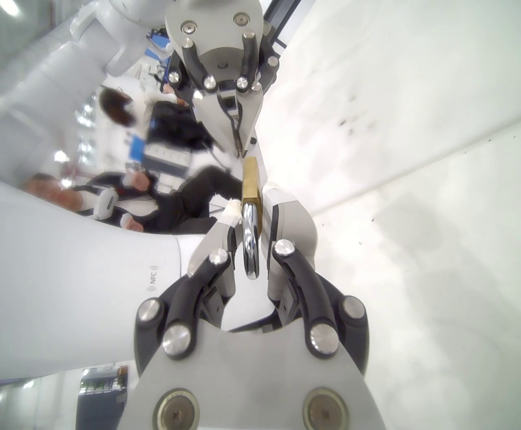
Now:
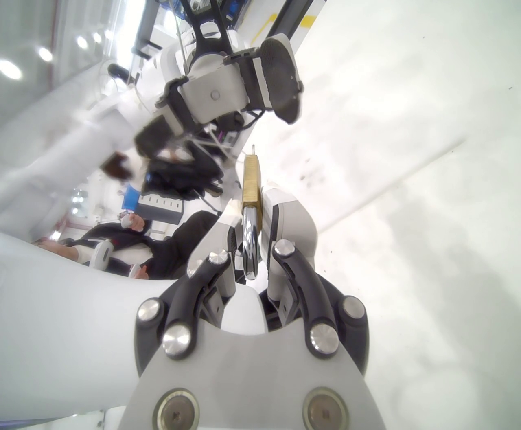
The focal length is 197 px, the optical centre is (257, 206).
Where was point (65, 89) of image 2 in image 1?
[68, 25]
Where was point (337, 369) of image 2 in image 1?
on the gripper
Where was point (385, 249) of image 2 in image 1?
[457, 225]
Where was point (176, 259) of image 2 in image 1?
[181, 213]
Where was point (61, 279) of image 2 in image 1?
[42, 226]
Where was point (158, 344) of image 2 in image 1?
on the gripper
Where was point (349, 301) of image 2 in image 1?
on the gripper
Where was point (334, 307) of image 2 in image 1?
on the gripper
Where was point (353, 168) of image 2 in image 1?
[421, 111]
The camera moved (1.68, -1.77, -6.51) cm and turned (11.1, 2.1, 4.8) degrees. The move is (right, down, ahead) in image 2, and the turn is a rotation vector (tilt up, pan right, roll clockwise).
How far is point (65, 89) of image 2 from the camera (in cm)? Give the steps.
Match in image 1: (68, 25)
Lens distortion: too large to triangulate
Depth by eye: about 383.6 cm
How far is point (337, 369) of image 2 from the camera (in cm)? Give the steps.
Match in image 1: it moves with the camera, so can't triangulate
Depth by eye: about 5.2 cm
